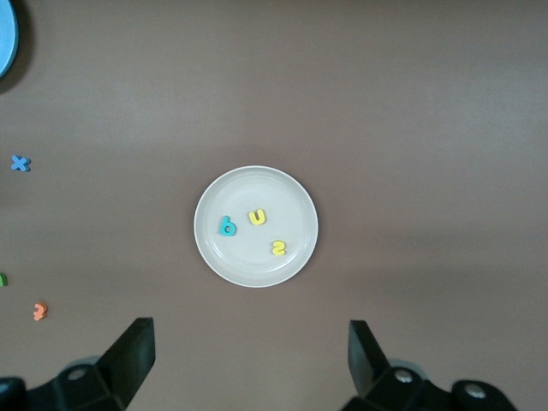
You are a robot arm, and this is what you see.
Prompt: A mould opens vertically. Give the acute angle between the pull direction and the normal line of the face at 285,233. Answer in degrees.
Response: 1

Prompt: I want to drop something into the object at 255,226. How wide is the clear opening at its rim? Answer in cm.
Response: 18.7

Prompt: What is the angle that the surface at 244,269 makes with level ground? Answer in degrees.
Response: 20

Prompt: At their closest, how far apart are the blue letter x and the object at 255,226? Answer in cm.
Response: 29.0

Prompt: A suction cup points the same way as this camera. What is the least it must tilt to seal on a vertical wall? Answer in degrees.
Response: 81

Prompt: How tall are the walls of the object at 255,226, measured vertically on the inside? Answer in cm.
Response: 1.5

